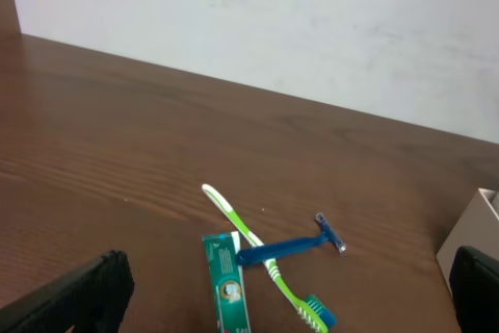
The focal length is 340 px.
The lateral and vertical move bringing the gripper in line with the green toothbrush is 0.020 metres to the right and 0.154 metres down.
